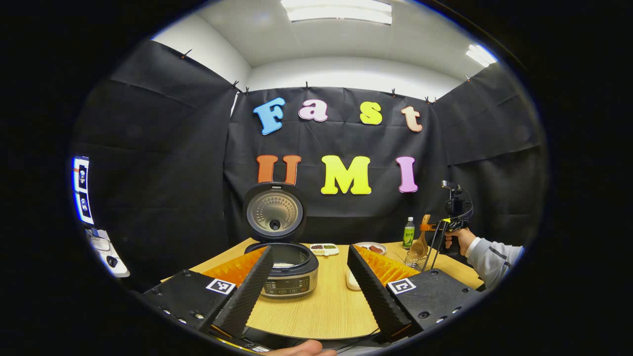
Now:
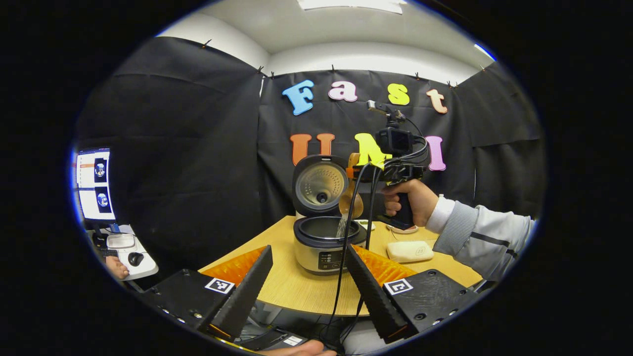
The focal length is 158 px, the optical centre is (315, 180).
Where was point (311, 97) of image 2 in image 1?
[281, 116]
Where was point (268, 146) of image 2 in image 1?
[235, 166]
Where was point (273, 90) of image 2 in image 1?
[245, 107]
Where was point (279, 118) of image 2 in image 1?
[247, 138]
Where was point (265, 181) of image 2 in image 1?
[231, 201]
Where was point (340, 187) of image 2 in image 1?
[295, 214]
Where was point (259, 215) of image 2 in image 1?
[225, 234]
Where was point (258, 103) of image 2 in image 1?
[229, 120]
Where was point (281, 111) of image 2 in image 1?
[250, 130]
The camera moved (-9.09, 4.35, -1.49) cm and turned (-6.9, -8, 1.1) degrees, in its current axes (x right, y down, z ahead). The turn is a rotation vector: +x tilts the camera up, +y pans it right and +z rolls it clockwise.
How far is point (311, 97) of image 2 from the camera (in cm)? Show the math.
Match in image 1: (281, 116)
Lens distortion: too large to triangulate
Estimated depth ≈ 103.9 cm
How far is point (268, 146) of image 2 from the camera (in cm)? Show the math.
Match in image 1: (235, 166)
Lens distortion: too large to triangulate
Estimated depth ≈ 106.7 cm
